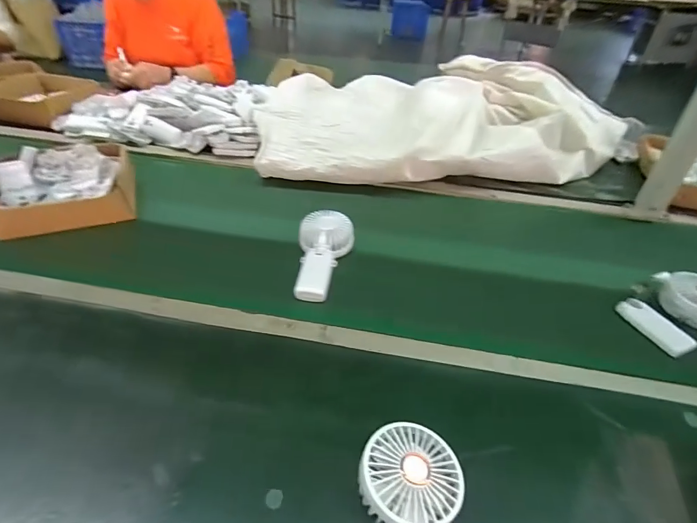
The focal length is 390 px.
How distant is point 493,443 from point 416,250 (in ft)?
1.918

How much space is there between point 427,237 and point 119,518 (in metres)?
0.759

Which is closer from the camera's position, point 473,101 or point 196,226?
point 196,226

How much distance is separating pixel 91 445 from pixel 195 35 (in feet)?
4.065

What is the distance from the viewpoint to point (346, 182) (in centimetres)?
78.3

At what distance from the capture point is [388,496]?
323 mm

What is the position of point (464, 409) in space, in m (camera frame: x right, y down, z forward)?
(0.133, 0.169, 0.452)

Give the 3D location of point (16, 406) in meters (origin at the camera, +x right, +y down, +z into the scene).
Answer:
(-0.362, 0.158, 0.431)

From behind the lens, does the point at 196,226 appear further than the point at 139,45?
No

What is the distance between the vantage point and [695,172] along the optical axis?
2.528 feet

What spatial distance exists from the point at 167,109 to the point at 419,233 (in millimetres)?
649

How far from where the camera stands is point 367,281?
72.5 cm

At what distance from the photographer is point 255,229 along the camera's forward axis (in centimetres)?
73.5

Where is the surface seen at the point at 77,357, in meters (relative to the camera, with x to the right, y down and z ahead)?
(-0.328, 0.116, 0.477)

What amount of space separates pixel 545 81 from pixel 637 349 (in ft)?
1.885

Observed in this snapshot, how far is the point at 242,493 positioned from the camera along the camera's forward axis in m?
0.379

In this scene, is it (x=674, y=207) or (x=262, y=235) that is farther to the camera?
(x=674, y=207)

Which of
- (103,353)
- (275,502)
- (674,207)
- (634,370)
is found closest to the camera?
(275,502)

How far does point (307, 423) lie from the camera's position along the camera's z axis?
0.432m

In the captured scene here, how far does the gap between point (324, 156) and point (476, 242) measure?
16.33 inches

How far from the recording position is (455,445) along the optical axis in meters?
0.434

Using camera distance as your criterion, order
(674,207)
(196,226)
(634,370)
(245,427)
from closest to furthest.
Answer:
(245,427) → (634,370) → (196,226) → (674,207)

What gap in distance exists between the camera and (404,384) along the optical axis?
1.573ft
